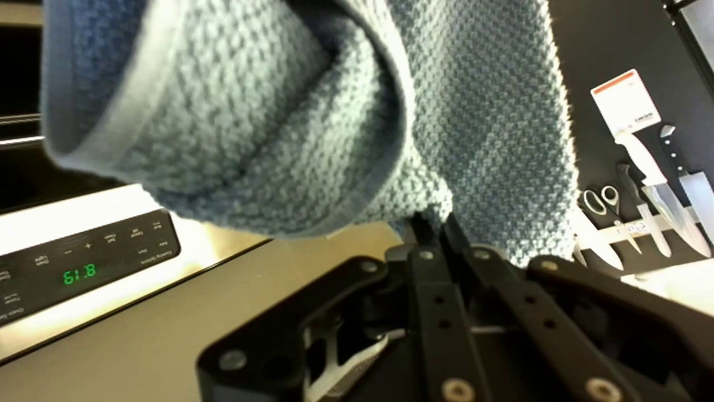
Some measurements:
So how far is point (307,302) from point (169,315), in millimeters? 564 millimeters
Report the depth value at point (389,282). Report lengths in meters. 0.123 meters
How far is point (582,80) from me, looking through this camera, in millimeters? 1015 millimeters
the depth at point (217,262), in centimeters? 63.8 centimeters
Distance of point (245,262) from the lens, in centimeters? 70.4 centimeters
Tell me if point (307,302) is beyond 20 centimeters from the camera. no
